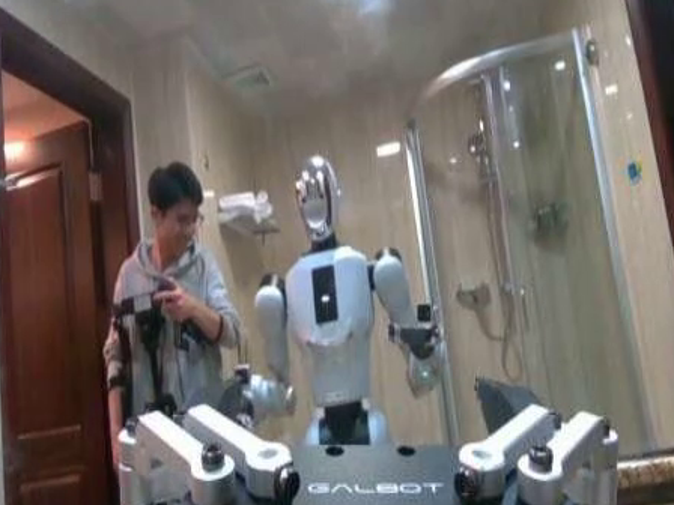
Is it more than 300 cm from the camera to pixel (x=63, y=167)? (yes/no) No
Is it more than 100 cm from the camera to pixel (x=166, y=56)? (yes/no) Yes
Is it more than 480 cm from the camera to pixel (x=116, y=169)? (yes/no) No
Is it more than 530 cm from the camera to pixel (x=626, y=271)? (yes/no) No
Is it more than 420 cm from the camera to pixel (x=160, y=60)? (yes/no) No
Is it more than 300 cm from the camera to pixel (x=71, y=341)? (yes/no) No
